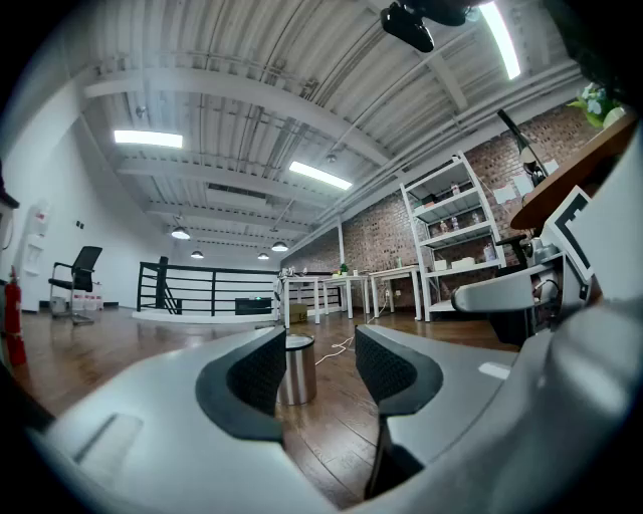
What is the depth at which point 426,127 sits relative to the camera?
6.067 feet

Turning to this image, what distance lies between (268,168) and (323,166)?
111.0cm

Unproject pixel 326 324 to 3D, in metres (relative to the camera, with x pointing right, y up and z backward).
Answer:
(0.088, -1.086, -2.137)

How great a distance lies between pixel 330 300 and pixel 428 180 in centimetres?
325.4

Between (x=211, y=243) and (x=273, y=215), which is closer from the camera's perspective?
(x=273, y=215)

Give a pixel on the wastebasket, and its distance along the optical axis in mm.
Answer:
(298, 370), 545 mm

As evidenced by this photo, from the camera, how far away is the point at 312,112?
1519 millimetres

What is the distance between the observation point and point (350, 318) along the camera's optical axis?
2.441 metres

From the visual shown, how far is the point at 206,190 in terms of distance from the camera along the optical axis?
2.594 m

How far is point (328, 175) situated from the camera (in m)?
2.373

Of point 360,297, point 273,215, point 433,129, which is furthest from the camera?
point 273,215

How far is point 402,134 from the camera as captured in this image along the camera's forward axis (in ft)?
6.795

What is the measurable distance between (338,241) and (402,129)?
3.045 metres

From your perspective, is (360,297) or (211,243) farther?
(211,243)

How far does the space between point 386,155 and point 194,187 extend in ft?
14.018

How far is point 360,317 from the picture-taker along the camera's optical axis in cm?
244.4

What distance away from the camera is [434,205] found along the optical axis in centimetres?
163.2

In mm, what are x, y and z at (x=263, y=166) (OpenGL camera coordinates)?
(-1131, 1738, -2694)
